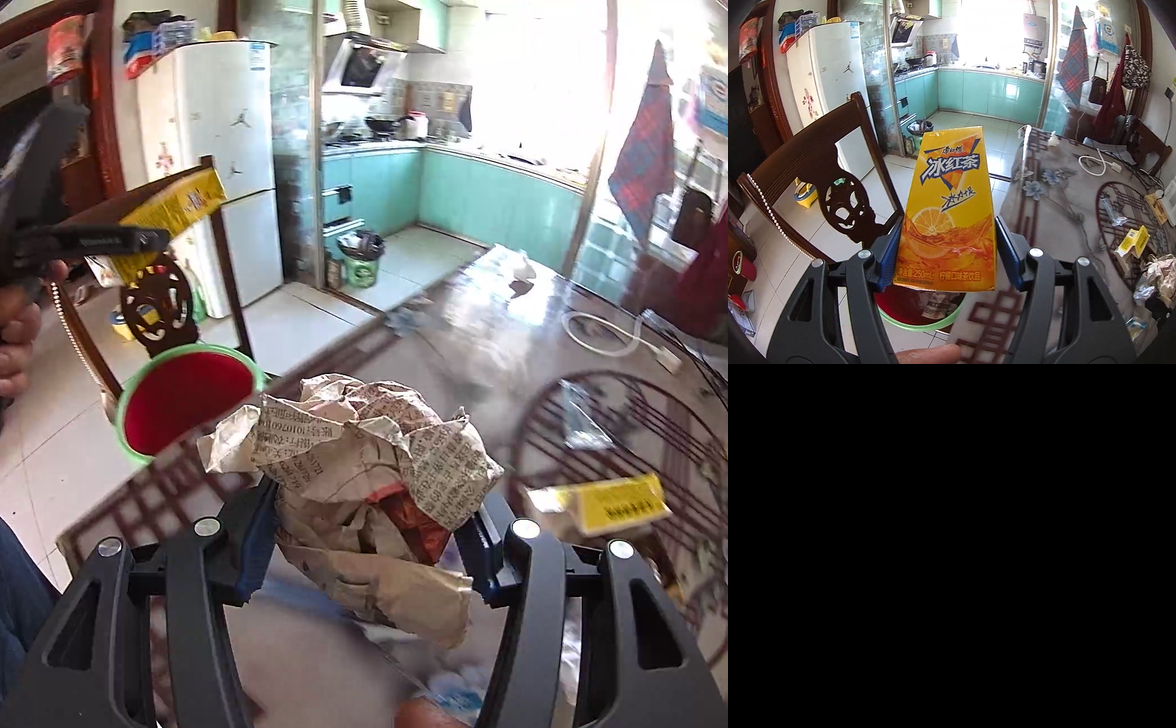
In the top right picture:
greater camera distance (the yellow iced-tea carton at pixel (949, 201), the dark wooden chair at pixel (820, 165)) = the dark wooden chair
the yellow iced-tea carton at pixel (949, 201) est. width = 5.4 centimetres
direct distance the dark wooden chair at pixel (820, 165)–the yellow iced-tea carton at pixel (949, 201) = 40.3 centimetres
